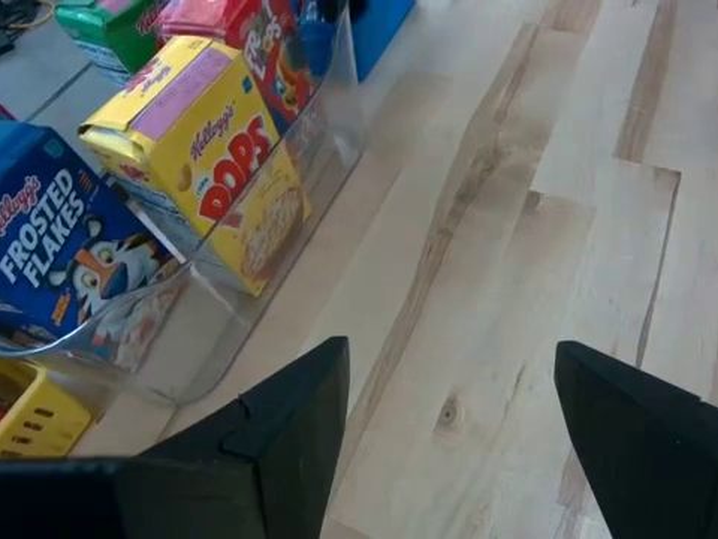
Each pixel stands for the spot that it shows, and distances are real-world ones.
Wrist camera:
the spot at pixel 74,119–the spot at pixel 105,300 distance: 25.8cm
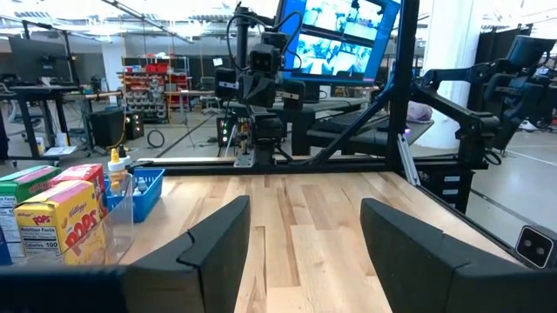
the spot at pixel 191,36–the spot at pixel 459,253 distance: 415.4cm
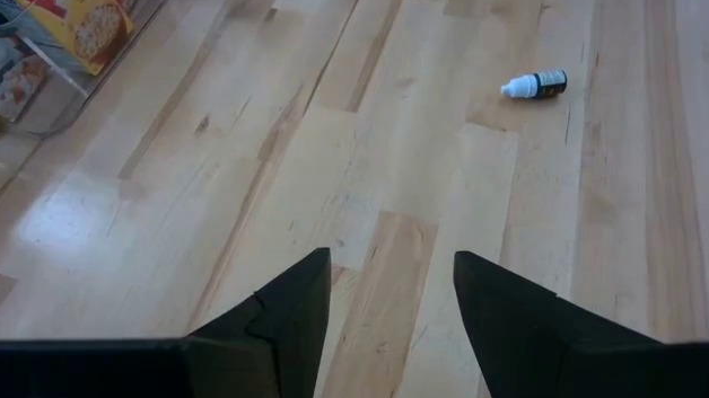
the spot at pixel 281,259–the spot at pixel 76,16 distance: 28.8cm
